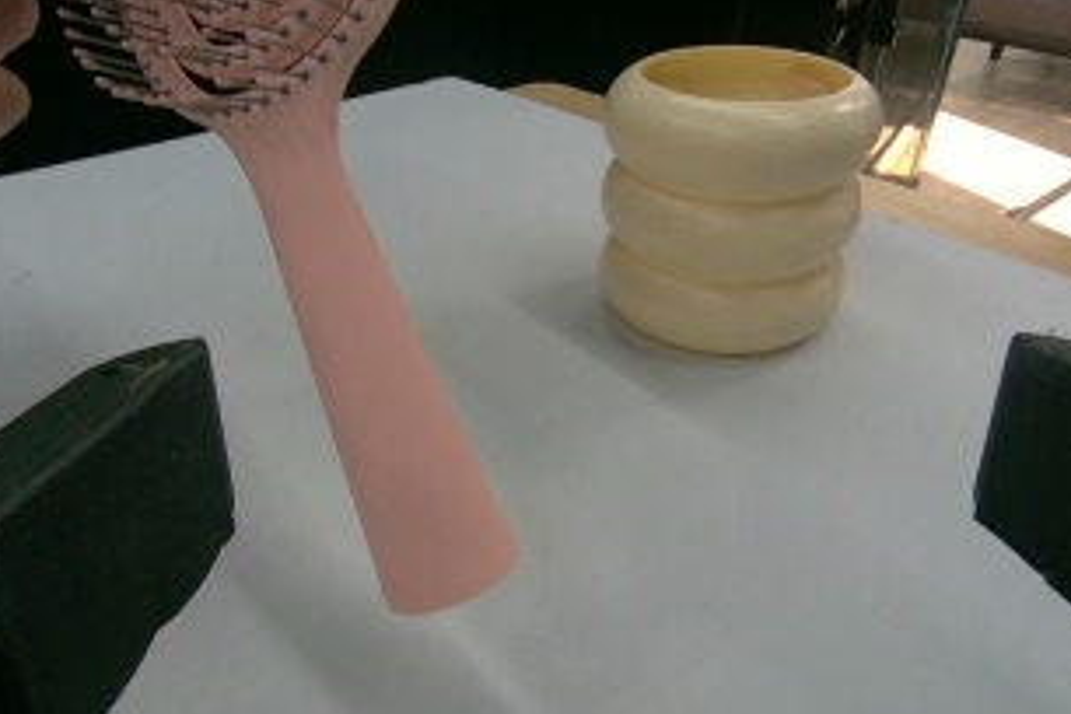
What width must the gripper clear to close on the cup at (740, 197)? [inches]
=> 3.7 in
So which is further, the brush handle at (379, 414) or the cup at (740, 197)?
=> the cup
